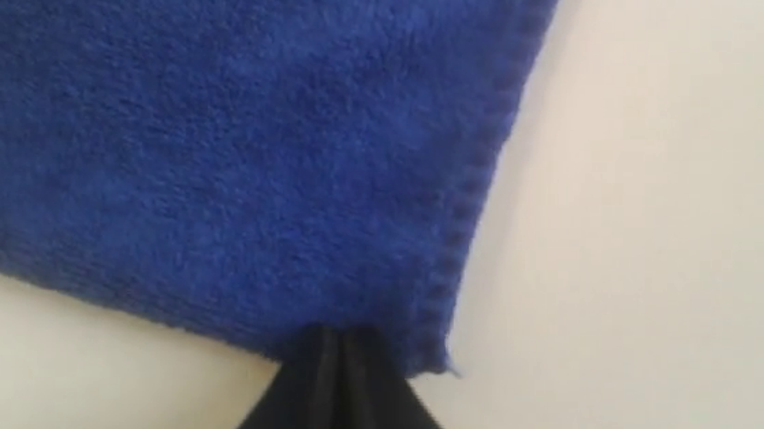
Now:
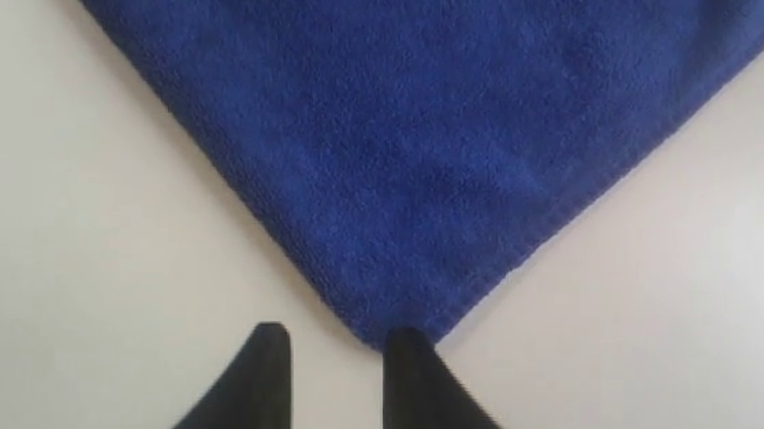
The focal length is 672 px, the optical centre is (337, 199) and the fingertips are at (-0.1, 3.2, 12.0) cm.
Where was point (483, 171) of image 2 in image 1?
[373, 28]
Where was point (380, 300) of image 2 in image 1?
[338, 315]
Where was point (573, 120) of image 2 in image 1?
out of view
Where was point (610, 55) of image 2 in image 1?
out of view
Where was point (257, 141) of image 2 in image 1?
[33, 210]
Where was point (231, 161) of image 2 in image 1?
[13, 261]
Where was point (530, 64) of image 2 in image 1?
out of view
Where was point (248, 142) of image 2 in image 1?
[20, 223]
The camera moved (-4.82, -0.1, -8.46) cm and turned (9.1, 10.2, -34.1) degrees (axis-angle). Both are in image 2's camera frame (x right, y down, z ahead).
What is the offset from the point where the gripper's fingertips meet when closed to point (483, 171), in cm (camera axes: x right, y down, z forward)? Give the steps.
Match in image 1: (373, 28)
Lens distortion: small
With the camera's turn undone = (373, 28) rotated by (-9.1, -10.2, 34.1) degrees = (317, 147)
Shift in x = 317 - 483 = -166 px
Pixels from centre = 317 - 337 = -20 px
Depth = (focal length · move right - pixels from centre · move ahead) / shift = (672 · (-4.82) - (-20) · (-8.46)) / (-166) = (-3239.04 - 169.2) / (-166) = -3408.24 / (-166) = 20.5 cm
Right of the camera = (x - centre x) · depth / focal length = (483 - 337) · 20.5 / 672 = 4.5 cm
Down from the camera = (y - centre y) · depth / focal length = (171 - 199) · 20.5 / 672 = -0.9 cm
Offset = (right, down, depth) - fingertips = (4.5, -0.9, 20.5) - (-0.1, 3.2, 12.0) = (4.6, -4.1, 8.5) cm
Would the fingertips close on that exact spot? no
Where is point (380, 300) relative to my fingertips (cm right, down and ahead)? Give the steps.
Match in image 1: (338, 315)
Lens distortion: small
With the camera's turn undone = (338, 315) rotated by (-9.1, -10.2, 34.1) degrees = (119, 370)
Shift in x = 119 - 380 = -261 px
Pixels from centre = 119 - 337 = -218 px
Depth = (focal length · move right - pixels from centre · move ahead) / shift = (672 · (-4.82) - (-218) · (-8.46)) / (-261) = (-3239.04 - 1844.28) / (-261) = -5083.32 / (-261) = 19.5 cm
Right of the camera = (x - centre x) · depth / focal length = (380 - 337) · 19.5 / 672 = 1.2 cm
Down from the camera = (y - centre y) · depth / focal length = (300 - 199) · 19.5 / 672 = 2.9 cm
Offset = (right, down, depth) - fingertips = (1.2, 2.9, 19.5) - (-0.1, 3.2, 12.0) = (1.3, -0.3, 7.5) cm
Would the fingertips close on that exact spot? no
